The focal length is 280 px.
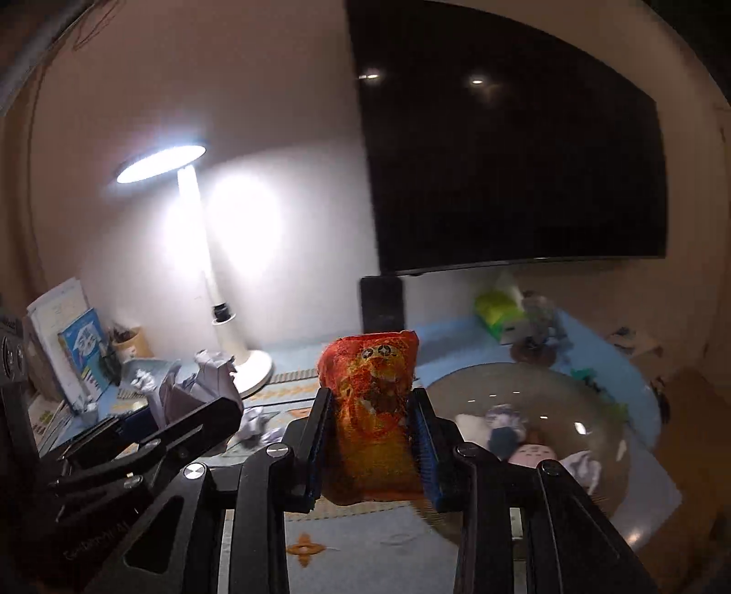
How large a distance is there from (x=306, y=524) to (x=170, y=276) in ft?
1.796

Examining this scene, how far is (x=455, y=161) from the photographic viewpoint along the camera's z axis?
37.6cm

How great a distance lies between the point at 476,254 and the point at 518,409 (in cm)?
26.3

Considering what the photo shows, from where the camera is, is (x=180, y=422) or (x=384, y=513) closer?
(x=180, y=422)

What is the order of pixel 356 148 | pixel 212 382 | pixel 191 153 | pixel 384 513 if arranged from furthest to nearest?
pixel 356 148 > pixel 191 153 > pixel 384 513 > pixel 212 382

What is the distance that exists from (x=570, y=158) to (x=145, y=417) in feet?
2.285

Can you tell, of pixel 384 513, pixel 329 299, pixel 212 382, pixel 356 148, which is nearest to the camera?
pixel 212 382

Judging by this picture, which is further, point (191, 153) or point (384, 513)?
point (191, 153)

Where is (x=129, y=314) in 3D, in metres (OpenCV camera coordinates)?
(-0.590, -0.023, 0.511)

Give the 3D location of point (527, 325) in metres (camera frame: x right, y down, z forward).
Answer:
(0.308, 0.003, 0.483)

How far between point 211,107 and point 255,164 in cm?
16.8

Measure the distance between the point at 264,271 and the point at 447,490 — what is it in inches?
20.96

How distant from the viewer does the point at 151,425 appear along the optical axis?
0.400 ft

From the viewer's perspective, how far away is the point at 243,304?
0.546 metres

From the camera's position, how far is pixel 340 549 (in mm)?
216

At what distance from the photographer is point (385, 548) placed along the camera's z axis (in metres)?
0.214

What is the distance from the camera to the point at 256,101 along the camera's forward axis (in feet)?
1.211

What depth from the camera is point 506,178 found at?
0.391m

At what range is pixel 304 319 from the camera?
57.6 centimetres

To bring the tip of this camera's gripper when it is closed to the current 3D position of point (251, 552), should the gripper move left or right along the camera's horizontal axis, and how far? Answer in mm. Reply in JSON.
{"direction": "left", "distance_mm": 26}

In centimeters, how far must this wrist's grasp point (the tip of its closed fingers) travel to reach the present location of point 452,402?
23.1

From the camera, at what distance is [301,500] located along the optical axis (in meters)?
0.065

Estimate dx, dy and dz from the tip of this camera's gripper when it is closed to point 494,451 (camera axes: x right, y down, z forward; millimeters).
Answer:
(130, 96, 121)

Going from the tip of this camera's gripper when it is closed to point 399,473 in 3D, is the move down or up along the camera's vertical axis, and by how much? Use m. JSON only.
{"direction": "down", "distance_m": 0.019}

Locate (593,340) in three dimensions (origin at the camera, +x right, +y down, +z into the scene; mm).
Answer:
(367, 27, 352)

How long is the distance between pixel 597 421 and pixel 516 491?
29.2 centimetres

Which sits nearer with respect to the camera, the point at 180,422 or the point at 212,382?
the point at 180,422
